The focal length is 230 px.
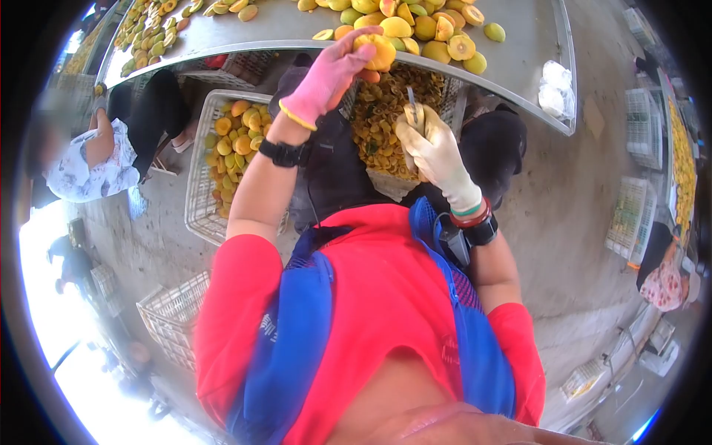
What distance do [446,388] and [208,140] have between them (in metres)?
0.940

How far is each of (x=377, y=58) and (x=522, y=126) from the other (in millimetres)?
318

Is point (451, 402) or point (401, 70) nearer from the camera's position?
point (451, 402)

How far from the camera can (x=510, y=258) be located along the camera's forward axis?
1.038ft

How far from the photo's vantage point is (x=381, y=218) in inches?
16.90

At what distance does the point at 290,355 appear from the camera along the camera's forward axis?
0.149 metres

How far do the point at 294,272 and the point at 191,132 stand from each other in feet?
3.453

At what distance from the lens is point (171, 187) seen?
947 mm

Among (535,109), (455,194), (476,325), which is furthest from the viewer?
(535,109)

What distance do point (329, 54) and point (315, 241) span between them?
0.950ft

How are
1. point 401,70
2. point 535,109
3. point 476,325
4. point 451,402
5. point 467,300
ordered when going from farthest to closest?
point 401,70 > point 535,109 > point 467,300 > point 476,325 > point 451,402

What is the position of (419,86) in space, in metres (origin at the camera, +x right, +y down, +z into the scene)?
(0.205, -0.512, 0.743)

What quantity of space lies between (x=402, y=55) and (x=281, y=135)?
0.299 metres

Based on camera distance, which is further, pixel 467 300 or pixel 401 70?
pixel 401 70

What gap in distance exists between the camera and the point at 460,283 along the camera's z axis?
0.919 feet

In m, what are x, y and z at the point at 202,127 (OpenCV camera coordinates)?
(-0.577, -0.327, 0.596)

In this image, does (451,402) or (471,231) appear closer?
(451,402)

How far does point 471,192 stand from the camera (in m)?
0.279

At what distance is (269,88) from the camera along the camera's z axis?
2.618 feet

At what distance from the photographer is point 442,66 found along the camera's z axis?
0.366 m

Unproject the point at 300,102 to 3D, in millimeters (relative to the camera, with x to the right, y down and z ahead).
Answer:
(-84, -152, 254)

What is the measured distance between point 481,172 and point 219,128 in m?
0.824

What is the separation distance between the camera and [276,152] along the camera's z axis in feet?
0.942
